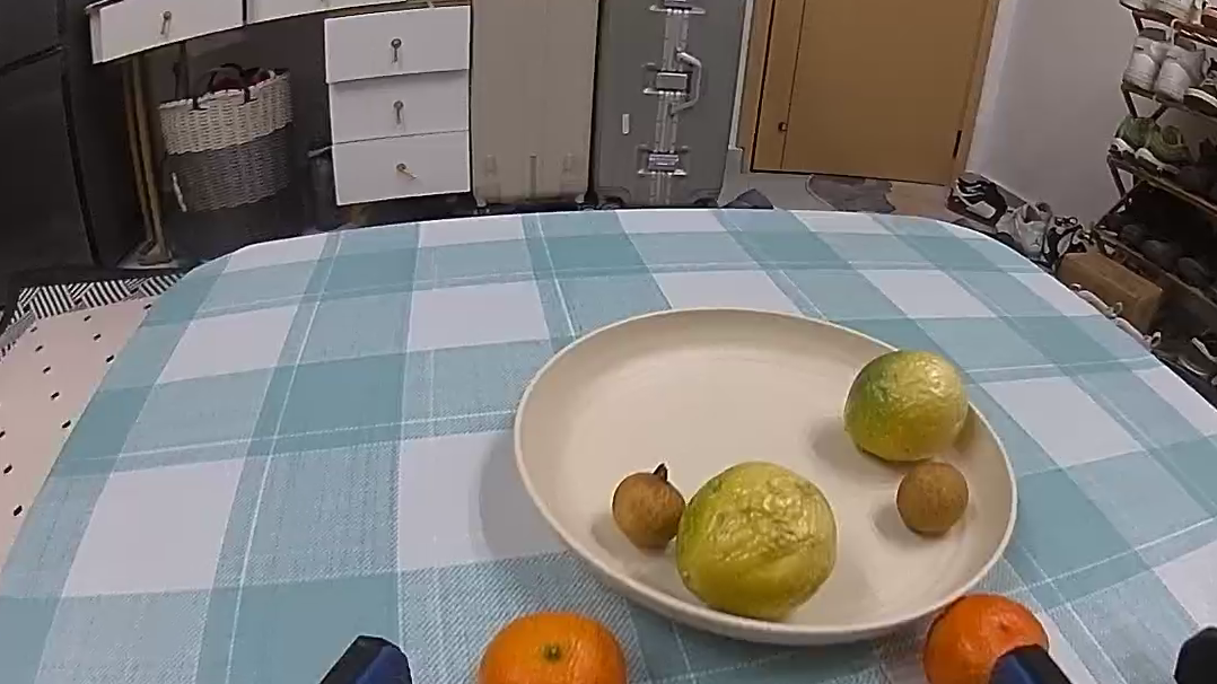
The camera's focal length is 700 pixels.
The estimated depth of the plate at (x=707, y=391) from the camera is 388 mm.
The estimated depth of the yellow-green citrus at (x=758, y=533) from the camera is 237 mm.
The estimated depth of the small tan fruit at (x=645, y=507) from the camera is 278 mm.
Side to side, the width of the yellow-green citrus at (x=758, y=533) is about 57 mm.
